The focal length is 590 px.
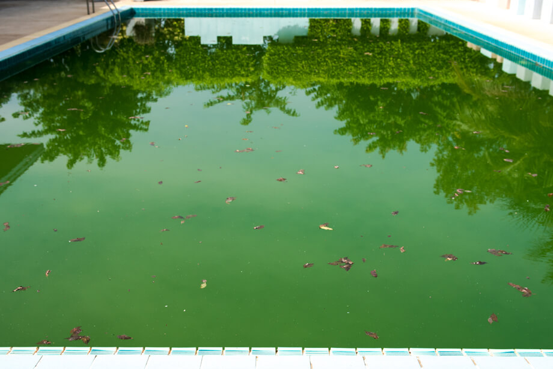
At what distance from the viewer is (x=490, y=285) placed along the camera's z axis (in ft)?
11.3

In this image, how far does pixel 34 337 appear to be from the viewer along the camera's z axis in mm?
2966

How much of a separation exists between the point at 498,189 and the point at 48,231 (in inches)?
137

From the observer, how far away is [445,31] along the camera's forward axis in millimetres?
12909

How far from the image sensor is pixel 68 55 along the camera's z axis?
1015 cm

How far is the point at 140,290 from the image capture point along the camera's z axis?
338 cm

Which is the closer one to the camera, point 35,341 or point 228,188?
point 35,341

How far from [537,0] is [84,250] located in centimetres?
1188

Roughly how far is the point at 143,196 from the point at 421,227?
2141 millimetres

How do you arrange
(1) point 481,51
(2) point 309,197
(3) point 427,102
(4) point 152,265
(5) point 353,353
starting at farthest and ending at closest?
(1) point 481,51 > (3) point 427,102 > (2) point 309,197 > (4) point 152,265 > (5) point 353,353

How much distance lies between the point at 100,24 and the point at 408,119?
9159 millimetres

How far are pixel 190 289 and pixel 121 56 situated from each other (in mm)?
7527

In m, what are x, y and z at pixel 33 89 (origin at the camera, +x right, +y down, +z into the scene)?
(-3.26, -1.27, 7.88)

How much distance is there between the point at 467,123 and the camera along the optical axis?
21.1ft

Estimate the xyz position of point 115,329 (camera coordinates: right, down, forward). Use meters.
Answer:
(-0.84, 0.76, 3.04)

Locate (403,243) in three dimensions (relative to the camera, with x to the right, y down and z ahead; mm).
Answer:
(848, 396, 3915)

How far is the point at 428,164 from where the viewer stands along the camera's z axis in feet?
17.5

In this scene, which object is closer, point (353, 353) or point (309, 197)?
point (353, 353)

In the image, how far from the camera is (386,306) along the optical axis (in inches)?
128

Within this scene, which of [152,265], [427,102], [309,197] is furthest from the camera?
[427,102]

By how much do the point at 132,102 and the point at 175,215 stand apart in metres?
3.36

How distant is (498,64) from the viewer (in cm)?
937

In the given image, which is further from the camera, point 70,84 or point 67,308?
point 70,84
